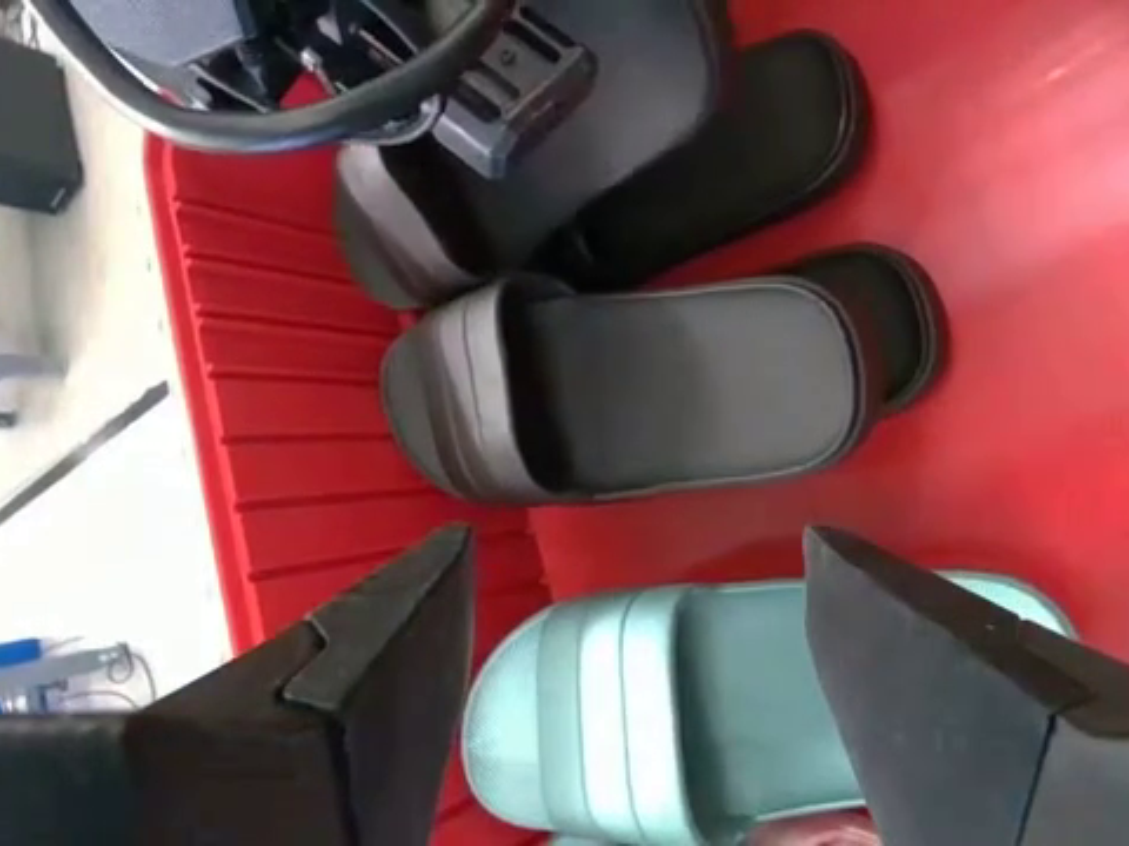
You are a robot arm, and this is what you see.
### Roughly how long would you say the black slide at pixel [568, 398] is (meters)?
close to 0.27 meters

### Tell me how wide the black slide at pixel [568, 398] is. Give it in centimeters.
8 centimeters

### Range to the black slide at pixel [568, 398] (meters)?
The black slide at pixel [568, 398] sits about 0.33 meters away.

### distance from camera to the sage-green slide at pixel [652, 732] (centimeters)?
Approximately 29 centimeters.

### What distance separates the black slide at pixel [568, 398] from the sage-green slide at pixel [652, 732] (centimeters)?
Just about 14 centimeters.

